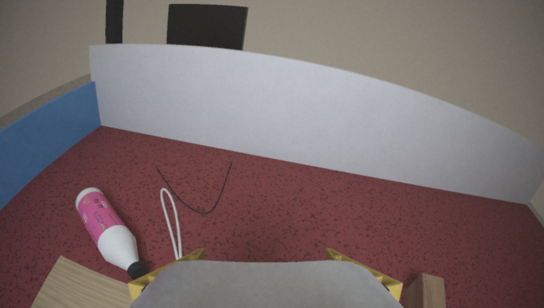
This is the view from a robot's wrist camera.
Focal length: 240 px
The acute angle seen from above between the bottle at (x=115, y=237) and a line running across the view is 35°.
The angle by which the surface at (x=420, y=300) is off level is 89°.
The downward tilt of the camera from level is 31°.
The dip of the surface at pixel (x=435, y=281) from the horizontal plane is 0°.
